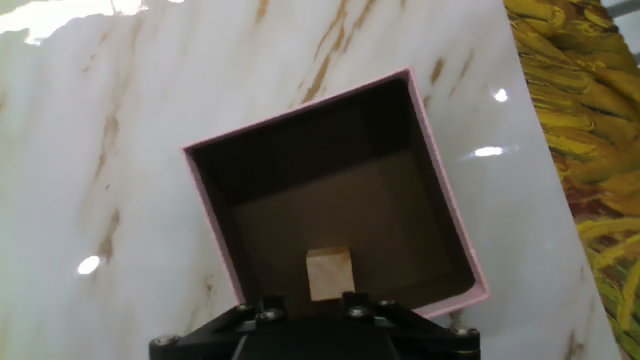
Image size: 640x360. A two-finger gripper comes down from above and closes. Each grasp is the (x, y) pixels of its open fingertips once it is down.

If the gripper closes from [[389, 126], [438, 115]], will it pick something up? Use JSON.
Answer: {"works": true}

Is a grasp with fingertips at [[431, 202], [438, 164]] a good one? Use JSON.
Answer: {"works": false, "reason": "too_narrow"}

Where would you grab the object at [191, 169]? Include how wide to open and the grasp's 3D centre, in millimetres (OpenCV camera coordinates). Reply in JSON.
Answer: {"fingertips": [[416, 189], [453, 176]], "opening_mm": 26, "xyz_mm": [74, 5, 296]}

